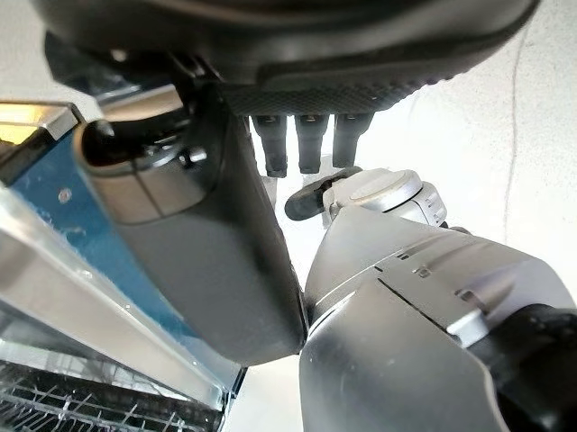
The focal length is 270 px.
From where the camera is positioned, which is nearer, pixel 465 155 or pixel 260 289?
pixel 260 289

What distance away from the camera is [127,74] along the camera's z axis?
4.4cm

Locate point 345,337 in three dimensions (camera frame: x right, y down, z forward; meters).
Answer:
(0.020, 0.038, 0.093)

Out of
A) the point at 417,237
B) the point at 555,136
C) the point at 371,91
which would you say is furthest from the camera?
the point at 555,136

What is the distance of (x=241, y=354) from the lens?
8.5cm

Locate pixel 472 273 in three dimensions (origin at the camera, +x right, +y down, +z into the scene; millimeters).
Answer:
(60, 15, 89)

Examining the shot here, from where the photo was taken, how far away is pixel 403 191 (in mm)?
251

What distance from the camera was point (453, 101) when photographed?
2.024 ft

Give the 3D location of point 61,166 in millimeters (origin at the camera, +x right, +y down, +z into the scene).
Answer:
(-154, -40, 186)

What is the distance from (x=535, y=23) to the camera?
1.876 feet

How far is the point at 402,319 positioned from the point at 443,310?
12mm

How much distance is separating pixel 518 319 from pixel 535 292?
14 millimetres

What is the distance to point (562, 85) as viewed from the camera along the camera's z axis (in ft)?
1.948

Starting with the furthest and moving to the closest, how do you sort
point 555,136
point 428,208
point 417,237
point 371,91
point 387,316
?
point 555,136
point 428,208
point 417,237
point 387,316
point 371,91

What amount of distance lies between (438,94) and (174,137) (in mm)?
724

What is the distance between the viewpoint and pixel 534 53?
0.586 metres

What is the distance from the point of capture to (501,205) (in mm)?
676

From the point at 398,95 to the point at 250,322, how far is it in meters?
0.070

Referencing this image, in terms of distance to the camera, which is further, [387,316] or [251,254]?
[387,316]

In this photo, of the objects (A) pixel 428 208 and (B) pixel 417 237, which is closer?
(B) pixel 417 237

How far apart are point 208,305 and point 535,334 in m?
0.083

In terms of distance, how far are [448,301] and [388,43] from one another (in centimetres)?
7.5

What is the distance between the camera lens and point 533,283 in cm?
8.3
